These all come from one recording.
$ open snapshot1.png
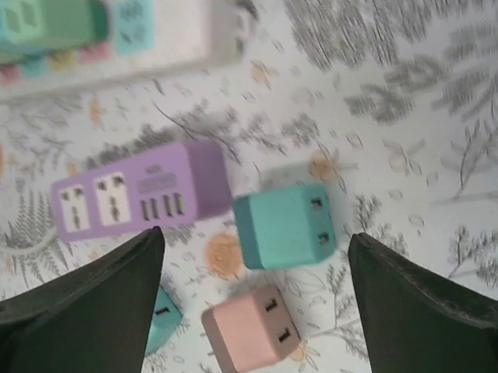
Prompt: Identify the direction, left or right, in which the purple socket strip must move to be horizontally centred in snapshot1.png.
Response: right

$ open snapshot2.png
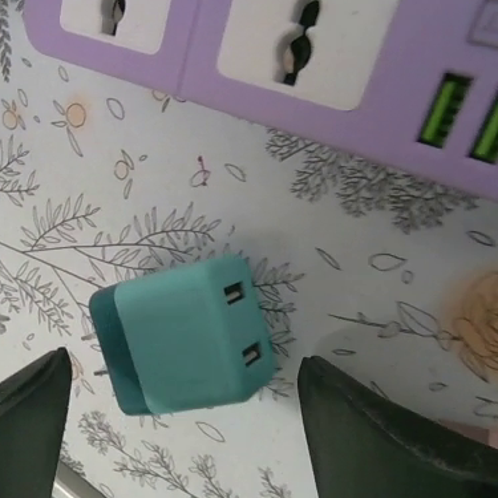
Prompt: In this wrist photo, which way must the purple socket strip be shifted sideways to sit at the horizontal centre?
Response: left

